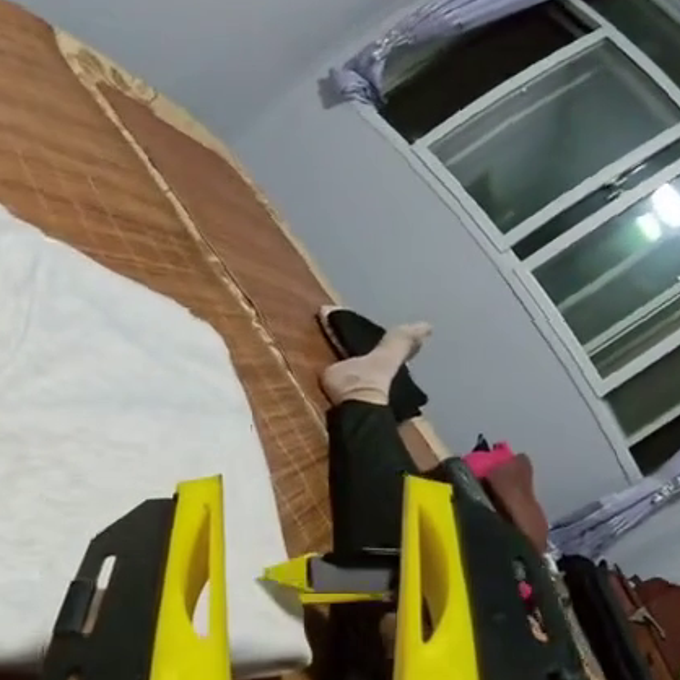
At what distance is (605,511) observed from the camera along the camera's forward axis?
1.801 meters

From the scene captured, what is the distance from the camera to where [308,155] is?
8.348 ft

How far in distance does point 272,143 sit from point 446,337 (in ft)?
4.825

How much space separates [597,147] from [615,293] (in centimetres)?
79.4

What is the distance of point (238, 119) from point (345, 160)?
0.692 metres

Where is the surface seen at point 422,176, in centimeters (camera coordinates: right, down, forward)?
(41.9, -86.3, 237.8)

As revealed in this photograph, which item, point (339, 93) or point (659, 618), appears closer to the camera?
point (659, 618)

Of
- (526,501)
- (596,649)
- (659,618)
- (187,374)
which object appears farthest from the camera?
(659,618)

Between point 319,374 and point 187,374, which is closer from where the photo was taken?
point 187,374

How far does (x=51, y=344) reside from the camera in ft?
1.066

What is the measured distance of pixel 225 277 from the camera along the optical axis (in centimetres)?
80.6

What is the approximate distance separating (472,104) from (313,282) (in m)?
1.705

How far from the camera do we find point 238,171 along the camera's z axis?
1655mm

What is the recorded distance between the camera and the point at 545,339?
213.2cm

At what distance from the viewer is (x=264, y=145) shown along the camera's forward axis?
2.616 m

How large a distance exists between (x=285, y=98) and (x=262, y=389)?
2.499 metres

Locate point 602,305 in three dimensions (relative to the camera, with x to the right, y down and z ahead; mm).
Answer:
(1309, -251, 2162)

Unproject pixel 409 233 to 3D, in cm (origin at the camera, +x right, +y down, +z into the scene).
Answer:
(34.4, -54.8, 235.3)

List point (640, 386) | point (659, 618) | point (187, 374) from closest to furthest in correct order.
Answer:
1. point (187, 374)
2. point (659, 618)
3. point (640, 386)

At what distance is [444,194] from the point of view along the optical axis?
2338mm

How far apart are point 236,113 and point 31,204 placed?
2395mm

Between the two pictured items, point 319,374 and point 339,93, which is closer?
point 319,374

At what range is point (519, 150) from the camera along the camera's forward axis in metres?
2.327
